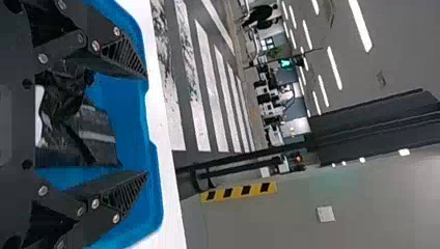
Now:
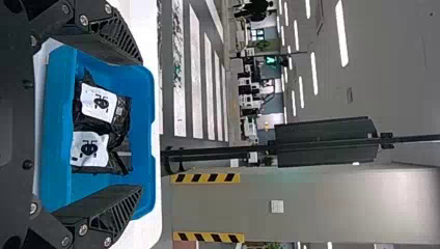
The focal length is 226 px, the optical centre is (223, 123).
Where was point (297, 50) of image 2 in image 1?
[310, 48]
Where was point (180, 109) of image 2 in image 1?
[200, 123]
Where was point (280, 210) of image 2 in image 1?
[330, 217]
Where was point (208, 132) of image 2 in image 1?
[233, 144]
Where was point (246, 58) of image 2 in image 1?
[260, 66]
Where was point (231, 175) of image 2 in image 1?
[266, 185]
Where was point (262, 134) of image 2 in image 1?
[289, 141]
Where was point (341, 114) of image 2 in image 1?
hidden
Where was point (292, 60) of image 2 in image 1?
[307, 60]
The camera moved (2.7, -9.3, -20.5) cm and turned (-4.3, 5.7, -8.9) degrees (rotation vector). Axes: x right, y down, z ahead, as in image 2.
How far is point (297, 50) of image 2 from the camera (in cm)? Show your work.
Same point in image 1: (310, 48)
Lens distortion: small
Without the rotation = (310, 48) rotated by (4.3, -5.7, 8.9) degrees = (299, 44)
Parallax in y = 44 - 50 = -6 px, too small to triangulate
Depth by eye: about 700.0 cm
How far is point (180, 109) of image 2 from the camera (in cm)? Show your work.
Same point in image 1: (200, 123)
Lens distortion: small
Without the rotation = (200, 123) rotated by (4.3, -5.7, 8.9) degrees = (179, 101)
Parallax in y = 101 - 109 = -8 px, too small to triangulate
Depth by eye: about 300.6 cm
